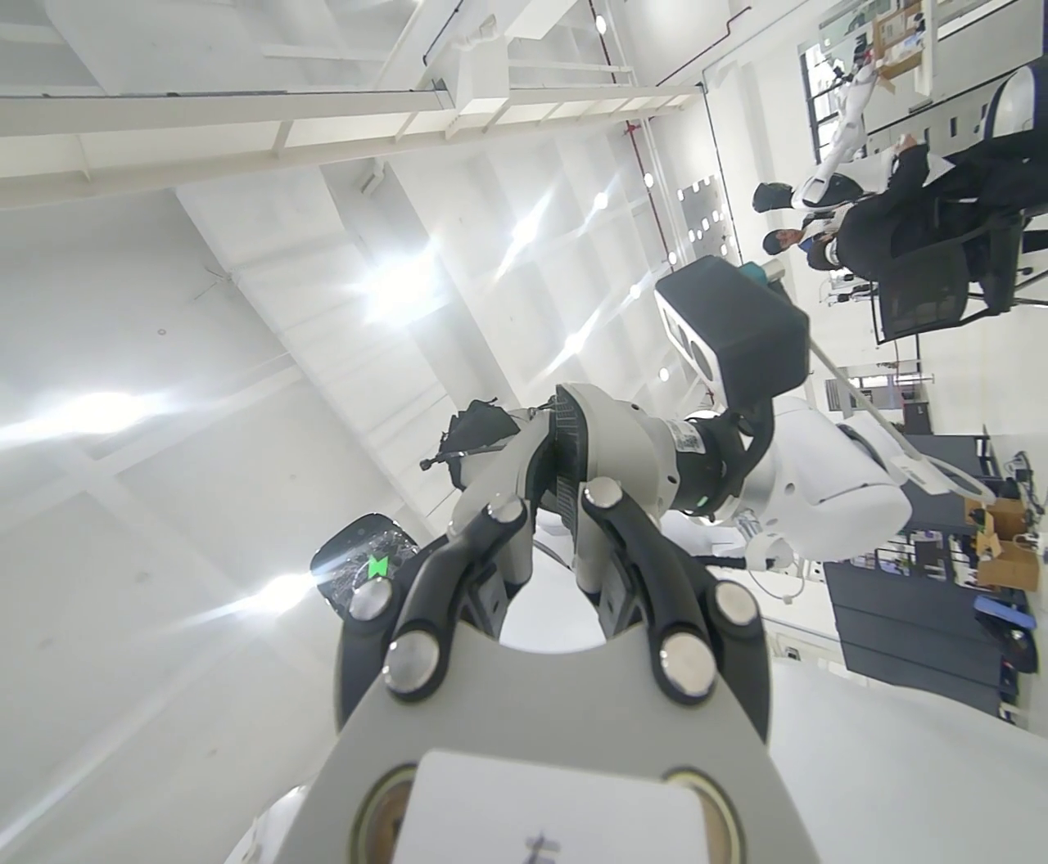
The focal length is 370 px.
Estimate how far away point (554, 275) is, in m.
6.04
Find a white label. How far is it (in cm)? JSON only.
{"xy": [471, 808], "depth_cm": 4.4}
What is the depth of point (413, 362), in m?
5.30
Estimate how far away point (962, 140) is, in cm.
229.5
